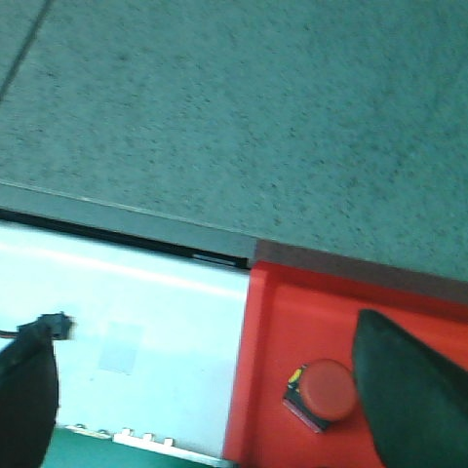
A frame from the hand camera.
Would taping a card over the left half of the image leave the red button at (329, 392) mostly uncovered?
Yes.
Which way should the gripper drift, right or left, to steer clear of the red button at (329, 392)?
Left.
